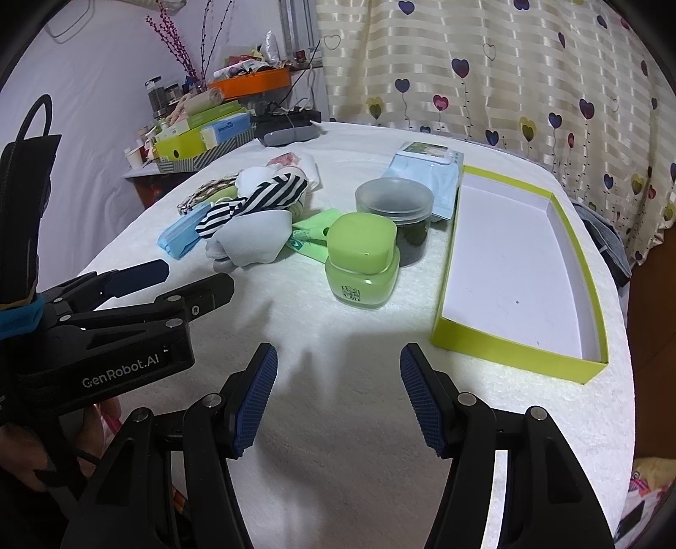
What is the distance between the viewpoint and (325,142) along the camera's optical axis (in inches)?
19.95

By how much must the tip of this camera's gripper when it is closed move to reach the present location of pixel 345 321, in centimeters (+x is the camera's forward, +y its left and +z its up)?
(6.9, -0.6, 0.7)

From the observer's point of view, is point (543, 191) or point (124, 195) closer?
point (543, 191)

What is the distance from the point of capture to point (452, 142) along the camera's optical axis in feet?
1.582

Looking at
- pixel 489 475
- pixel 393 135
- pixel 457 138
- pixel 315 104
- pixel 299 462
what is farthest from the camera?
pixel 315 104

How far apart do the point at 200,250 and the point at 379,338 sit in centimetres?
23.1

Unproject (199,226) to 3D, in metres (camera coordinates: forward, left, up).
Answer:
(0.287, 0.171, 0.070)

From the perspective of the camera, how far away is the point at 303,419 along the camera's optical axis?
5.81 inches

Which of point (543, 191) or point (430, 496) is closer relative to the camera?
point (430, 496)

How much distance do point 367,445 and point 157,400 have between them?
0.162 meters

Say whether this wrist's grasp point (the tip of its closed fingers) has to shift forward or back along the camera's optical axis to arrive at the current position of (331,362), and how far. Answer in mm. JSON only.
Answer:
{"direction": "forward", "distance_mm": 46}

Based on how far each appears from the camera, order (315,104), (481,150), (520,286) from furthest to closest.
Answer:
(315,104), (481,150), (520,286)

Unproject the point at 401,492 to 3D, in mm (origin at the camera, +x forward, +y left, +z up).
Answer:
(109, -37, -119)

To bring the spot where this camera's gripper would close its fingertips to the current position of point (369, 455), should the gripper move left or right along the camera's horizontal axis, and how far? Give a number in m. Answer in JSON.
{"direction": "right", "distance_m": 0.019}

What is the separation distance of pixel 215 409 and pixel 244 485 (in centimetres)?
9.8

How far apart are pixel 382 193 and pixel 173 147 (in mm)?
643

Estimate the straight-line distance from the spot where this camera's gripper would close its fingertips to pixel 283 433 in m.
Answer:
0.068

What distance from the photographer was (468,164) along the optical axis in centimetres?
39.7

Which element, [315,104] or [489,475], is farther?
[315,104]

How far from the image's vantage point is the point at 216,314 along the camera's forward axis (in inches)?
8.36

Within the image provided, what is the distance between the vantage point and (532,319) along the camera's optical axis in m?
0.175

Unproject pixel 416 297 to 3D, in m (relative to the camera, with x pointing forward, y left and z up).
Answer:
(0.207, -0.066, -0.012)

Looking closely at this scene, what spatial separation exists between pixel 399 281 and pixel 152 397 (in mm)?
231

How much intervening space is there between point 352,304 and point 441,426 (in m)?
0.141

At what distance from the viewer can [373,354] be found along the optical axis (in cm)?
17.7

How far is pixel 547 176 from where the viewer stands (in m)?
0.384

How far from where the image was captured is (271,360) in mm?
107
